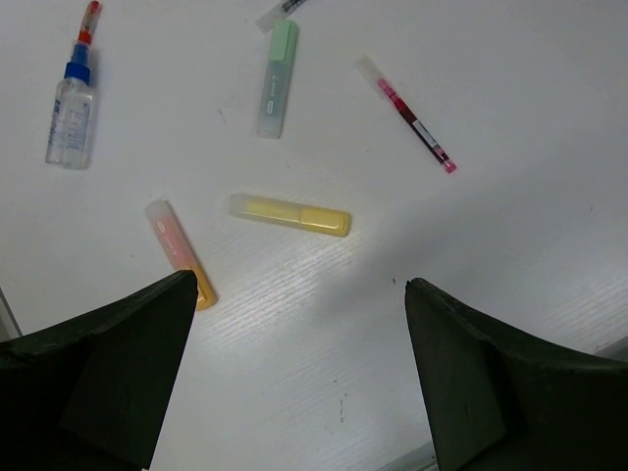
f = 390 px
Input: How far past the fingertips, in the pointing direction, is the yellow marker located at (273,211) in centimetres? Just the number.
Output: 17.2
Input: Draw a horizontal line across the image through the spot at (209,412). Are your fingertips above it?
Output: yes
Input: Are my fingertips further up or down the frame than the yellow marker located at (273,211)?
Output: down
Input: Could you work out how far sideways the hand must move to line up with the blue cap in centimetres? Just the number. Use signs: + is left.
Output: +24.0
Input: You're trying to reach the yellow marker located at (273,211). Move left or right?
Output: left
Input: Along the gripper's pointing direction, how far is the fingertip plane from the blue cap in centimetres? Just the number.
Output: 29.8
